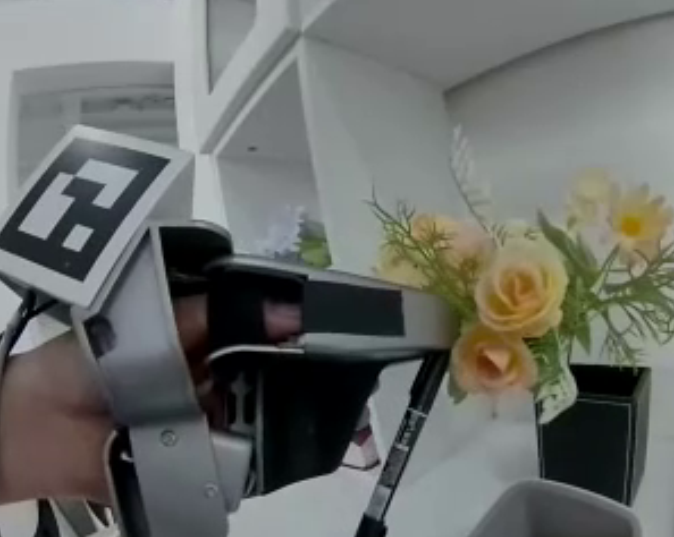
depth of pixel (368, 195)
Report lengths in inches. 14.8 inches or so.
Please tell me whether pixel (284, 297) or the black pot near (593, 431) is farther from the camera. Looks like the black pot near (593, 431).
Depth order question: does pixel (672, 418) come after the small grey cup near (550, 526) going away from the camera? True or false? True
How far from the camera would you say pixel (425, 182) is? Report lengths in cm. 43.4 centimetres, roughly.
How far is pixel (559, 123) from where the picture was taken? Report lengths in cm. It's 37.9 centimetres away.
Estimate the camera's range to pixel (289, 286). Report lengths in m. Somewhere near 0.130 metres.
